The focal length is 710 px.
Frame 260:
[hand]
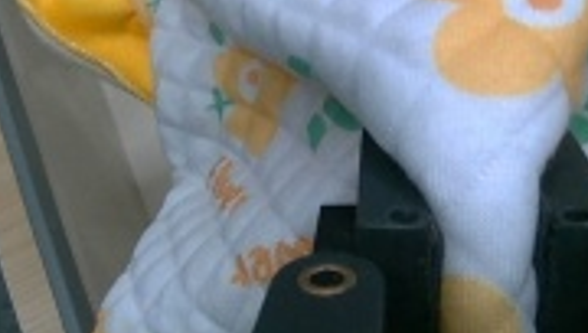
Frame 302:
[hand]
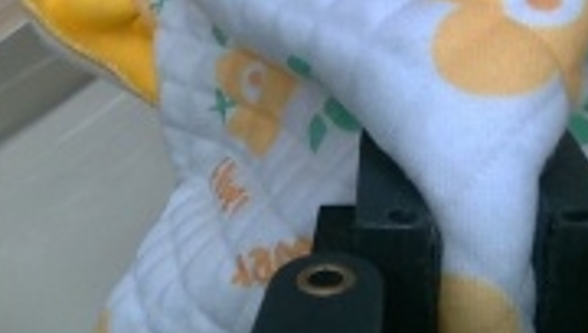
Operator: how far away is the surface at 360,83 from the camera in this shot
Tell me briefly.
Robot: It's about 9.1 centimeters away.
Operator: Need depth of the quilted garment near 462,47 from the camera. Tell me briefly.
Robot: It's 8.5 centimeters away.
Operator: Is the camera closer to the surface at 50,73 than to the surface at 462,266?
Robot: no
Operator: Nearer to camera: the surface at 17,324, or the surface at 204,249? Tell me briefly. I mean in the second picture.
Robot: It looks like the surface at 204,249 is nearer.
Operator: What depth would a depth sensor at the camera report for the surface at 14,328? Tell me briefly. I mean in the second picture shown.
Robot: Close to 33.7 centimeters.
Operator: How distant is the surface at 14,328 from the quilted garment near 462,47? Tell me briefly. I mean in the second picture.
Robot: ~30.2 centimeters
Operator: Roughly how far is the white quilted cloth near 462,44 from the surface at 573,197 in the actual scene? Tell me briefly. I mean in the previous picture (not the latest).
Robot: About 2.3 centimeters.
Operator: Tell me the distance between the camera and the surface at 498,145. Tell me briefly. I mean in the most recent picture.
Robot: I'd say 8.1 centimeters.
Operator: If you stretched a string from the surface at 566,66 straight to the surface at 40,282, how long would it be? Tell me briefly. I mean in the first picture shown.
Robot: My estimate is 27.3 centimeters.
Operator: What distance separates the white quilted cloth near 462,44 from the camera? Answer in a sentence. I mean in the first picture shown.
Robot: The camera is 8.5 centimeters from the white quilted cloth near 462,44.
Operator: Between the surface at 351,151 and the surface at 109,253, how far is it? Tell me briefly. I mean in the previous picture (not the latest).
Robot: Roughly 16.2 centimeters.
